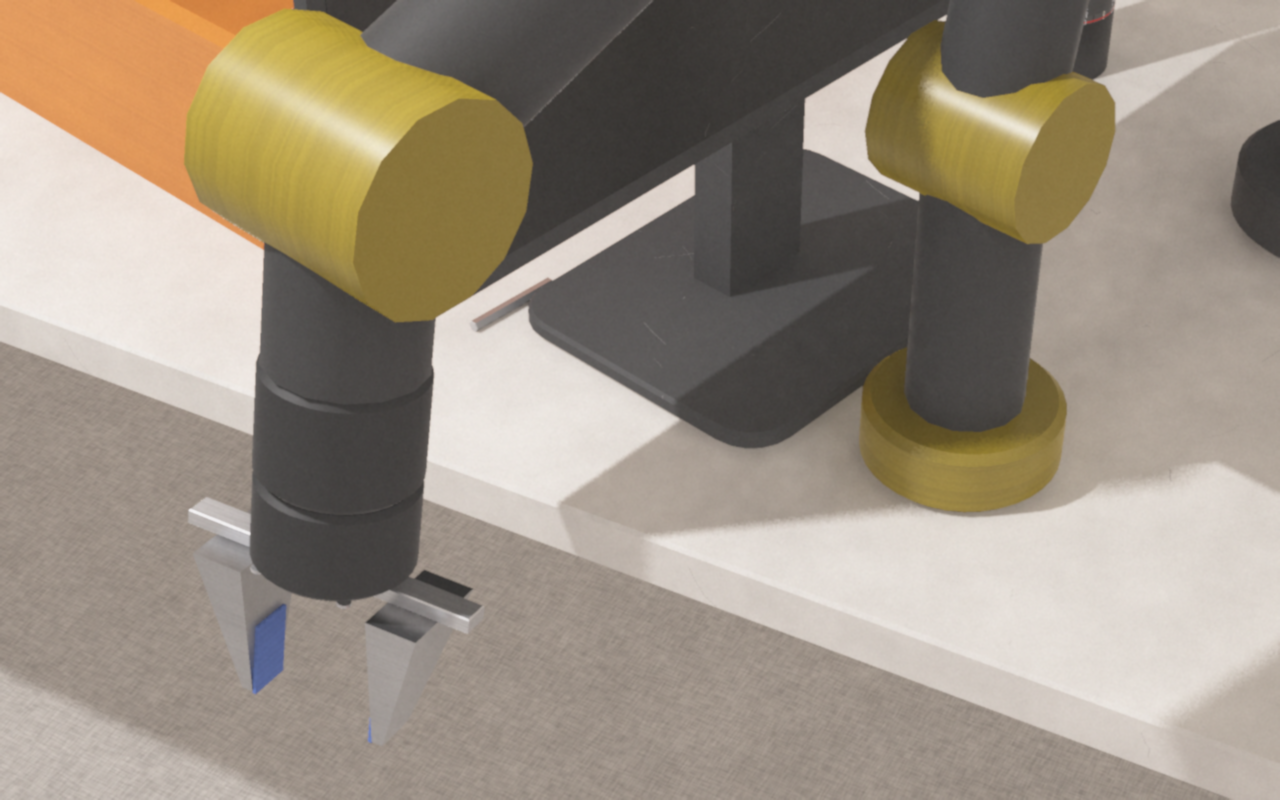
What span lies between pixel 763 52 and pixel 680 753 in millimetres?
843

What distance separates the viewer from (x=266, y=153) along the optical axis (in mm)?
694

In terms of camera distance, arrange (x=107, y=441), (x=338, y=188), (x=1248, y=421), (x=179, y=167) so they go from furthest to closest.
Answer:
(x=107, y=441) → (x=179, y=167) → (x=1248, y=421) → (x=338, y=188)

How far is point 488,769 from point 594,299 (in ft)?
2.33

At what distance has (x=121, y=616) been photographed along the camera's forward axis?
6.415ft

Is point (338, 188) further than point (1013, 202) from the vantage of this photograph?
No

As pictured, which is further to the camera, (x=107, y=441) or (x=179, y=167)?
(x=107, y=441)

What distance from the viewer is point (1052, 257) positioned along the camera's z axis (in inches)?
48.86

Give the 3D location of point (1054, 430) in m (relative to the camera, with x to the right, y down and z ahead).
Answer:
(0.191, 0.014, 1.077)

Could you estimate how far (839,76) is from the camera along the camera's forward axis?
1168mm

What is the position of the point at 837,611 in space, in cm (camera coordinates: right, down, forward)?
(8.8, 9.4, 103.6)

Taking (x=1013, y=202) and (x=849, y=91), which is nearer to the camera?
(x=1013, y=202)

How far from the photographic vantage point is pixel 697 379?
1.15 meters

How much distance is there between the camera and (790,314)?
118.7 centimetres

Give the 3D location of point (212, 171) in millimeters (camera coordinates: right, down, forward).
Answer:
(-131, -70, 713)

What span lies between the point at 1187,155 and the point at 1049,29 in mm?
390

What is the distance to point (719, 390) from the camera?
1.14m

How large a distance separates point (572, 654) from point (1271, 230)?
0.84 metres

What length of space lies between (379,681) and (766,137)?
1.513ft

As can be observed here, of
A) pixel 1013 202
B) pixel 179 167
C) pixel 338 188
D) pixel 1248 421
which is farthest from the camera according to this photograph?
pixel 179 167

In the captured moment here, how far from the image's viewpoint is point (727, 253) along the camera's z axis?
46.62 inches

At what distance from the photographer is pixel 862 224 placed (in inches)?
49.20

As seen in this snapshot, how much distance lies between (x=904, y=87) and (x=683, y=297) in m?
0.24
